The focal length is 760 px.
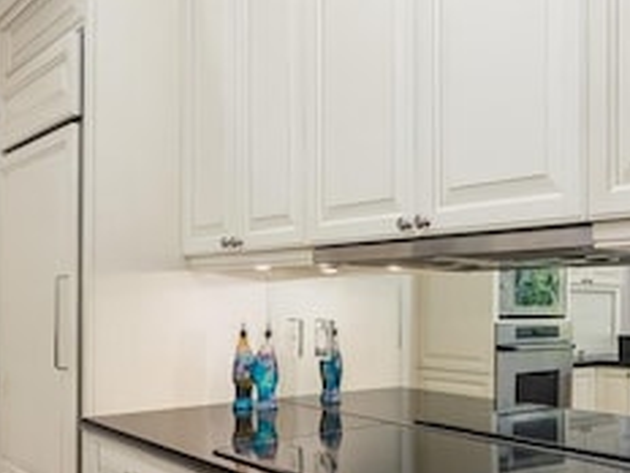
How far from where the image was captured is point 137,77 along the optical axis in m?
2.60

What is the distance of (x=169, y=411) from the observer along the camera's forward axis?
2.51m

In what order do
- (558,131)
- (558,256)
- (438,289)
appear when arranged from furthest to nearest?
(438,289)
(558,256)
(558,131)

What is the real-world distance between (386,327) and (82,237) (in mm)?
973

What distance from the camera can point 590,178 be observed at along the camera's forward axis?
133 cm

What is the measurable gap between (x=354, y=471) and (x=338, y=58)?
39.7 inches

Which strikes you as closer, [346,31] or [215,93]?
[346,31]

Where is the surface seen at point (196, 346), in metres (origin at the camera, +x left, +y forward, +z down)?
(0.36, 2.63, 0.37)

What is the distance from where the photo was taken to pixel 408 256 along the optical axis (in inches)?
70.2

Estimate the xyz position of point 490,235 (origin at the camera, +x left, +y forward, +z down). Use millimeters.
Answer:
(-372, 1561, -2)

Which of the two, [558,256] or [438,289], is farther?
[438,289]

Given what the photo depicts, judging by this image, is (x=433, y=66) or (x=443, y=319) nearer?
(x=433, y=66)

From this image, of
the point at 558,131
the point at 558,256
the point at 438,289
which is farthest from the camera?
the point at 438,289

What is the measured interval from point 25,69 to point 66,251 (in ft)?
2.75

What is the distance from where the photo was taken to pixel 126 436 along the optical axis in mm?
2147

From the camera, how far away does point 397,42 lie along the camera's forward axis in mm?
1778

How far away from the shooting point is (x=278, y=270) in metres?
2.54

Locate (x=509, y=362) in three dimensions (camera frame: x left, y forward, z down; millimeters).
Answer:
(-537, 2005, 348)

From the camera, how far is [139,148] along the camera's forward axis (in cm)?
260

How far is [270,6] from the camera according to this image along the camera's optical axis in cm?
223

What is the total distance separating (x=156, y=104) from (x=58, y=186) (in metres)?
0.40

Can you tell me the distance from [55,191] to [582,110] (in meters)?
1.86

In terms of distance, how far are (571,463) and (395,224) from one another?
2.21 feet
